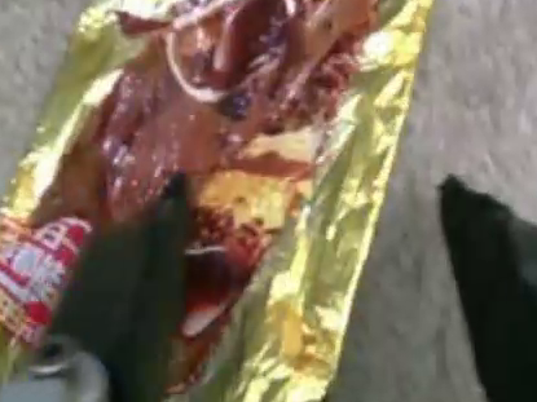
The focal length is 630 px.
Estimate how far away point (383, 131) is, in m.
0.13
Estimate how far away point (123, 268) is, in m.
0.10
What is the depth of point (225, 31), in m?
0.13
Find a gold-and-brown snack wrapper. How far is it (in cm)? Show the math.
Location: (245, 52)
Edges: (40, 124), (376, 219)
Size in pixels = √((376 - 40)² + (219 - 124)²) = 349 px
True size ≈ 6.8 cm
Distance from the camera = focal length · true size / size in pixels = 630 · 6.8 / 349 = 12.3 cm
